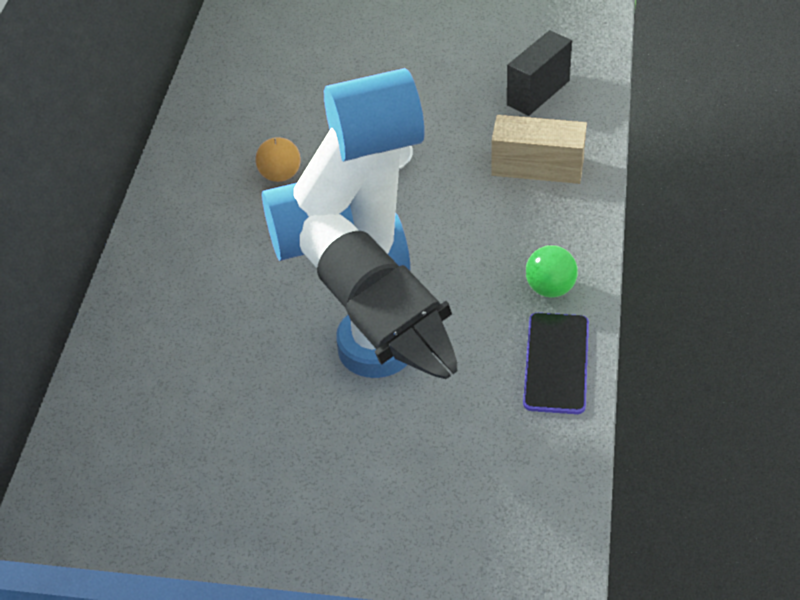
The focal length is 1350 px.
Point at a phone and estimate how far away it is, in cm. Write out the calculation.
Location: (556, 363)
Edge pixels: (526, 361), (586, 365)
Apparent size = √((586 - 526)² + (365 - 361)²) = 60 px
Physical size ≈ 7.4 cm
Depth = focal length × physical size / apparent size = 1350 × 7.4 / 60 = 166.5 cm
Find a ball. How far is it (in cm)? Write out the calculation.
Location: (551, 271)
Edge pixels: (526, 271), (577, 271)
Apparent size = 577 - 526 = 51 px
Physical size ≈ 6.5 cm
Depth = focal length × physical size / apparent size = 1350 × 6.5 / 51 = 172.1 cm
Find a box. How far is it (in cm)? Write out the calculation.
Location: (538, 72)
Edge pixels: (506, 100), (571, 43)
Apparent size = √((571 - 506)² + (100 - 43)²) = 86 px
Physical size ≈ 12.8 cm
Depth = focal length × physical size / apparent size = 1350 × 12.8 / 86 = 200.9 cm
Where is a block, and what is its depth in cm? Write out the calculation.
Location: (538, 149)
Edge pixels: (492, 145), (583, 153)
Apparent size = √((583 - 492)² + (153 - 145)²) = 91 px
Physical size ≈ 12.6 cm
Depth = focal length × physical size / apparent size = 1350 × 12.6 / 91 = 186.9 cm
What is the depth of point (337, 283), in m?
1.340
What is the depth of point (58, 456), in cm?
162.4
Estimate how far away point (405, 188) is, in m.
1.913
